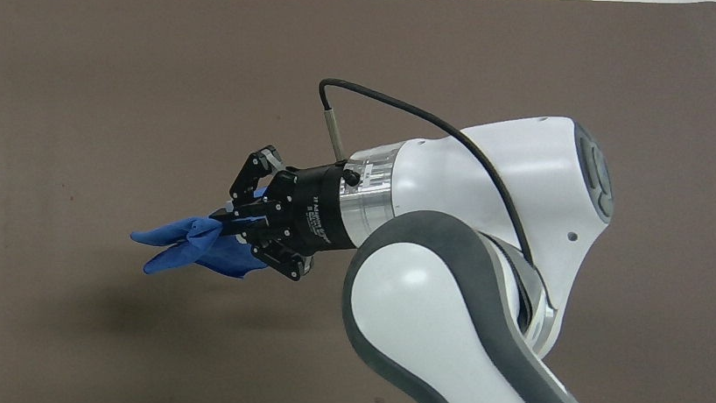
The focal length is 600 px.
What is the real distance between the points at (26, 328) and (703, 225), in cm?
96.7
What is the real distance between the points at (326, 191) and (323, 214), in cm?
1.8
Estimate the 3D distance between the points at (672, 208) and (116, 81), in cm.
82.1
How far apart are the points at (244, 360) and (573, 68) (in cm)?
64.0
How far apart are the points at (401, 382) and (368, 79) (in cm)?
64.2
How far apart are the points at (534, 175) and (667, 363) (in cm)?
64.0
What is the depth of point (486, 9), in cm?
88.4
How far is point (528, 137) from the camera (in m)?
0.385
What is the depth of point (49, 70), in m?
0.875
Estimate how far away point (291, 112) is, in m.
0.873
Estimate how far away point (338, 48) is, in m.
0.879
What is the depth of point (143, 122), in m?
0.873
